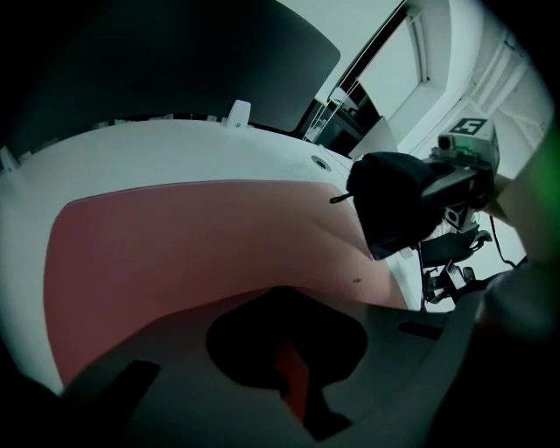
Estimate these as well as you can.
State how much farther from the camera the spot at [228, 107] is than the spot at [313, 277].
around 6.4 cm
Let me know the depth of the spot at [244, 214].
around 13.0 cm
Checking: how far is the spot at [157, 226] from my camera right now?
around 8.4 cm
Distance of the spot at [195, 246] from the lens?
around 9.3 cm
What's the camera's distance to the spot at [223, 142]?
around 18.4 cm
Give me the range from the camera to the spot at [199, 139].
around 16.3 cm
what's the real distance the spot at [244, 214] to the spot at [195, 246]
around 5.5 cm
